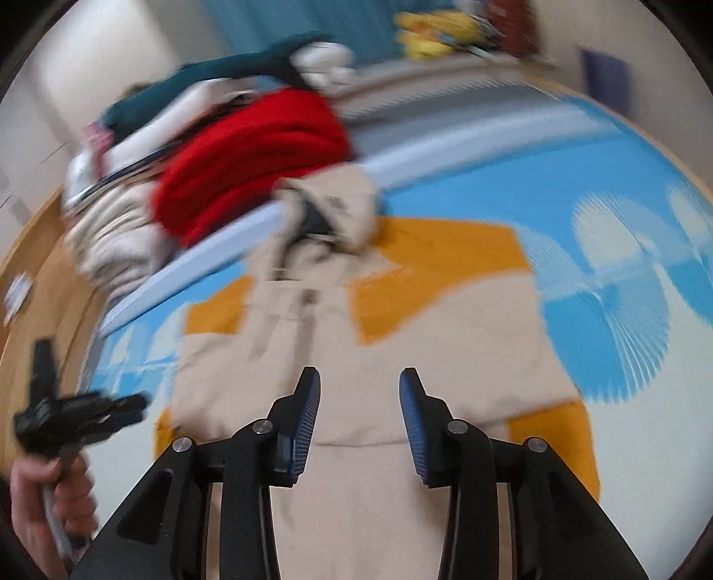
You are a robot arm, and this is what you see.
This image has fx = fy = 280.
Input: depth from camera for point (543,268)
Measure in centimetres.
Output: About 30 cm.
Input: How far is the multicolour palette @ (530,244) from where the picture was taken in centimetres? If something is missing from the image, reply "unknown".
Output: unknown
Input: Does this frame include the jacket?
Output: Yes.
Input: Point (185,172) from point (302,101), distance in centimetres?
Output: About 35 cm.
